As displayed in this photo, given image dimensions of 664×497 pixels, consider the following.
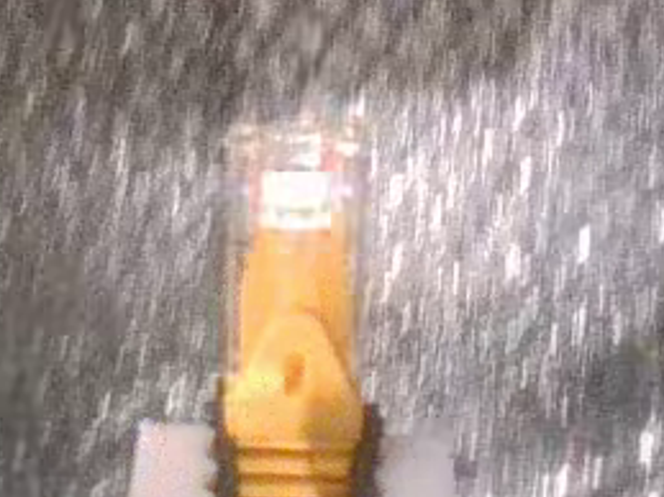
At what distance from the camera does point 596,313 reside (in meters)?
0.296

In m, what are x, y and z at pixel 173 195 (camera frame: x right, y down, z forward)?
(-0.029, -0.010, 0.286)

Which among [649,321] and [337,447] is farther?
[649,321]

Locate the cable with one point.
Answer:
[293,359]

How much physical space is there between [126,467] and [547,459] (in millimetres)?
81

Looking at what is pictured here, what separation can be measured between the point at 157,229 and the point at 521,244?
68 mm

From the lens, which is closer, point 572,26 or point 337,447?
point 337,447

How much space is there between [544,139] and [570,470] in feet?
0.218

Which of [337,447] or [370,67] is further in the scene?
[370,67]

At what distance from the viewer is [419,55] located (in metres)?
0.279

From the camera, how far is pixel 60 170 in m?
0.284

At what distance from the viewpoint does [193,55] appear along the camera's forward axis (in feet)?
0.912

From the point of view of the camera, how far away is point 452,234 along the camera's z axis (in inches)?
11.43

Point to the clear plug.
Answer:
(293, 188)

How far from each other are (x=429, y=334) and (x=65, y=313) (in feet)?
0.224

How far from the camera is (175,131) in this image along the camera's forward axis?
28.2 cm

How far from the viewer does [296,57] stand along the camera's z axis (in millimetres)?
279

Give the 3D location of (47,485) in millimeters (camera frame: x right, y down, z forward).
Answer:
(-55, 45, 304)

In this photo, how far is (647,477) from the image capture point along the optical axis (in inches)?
12.10
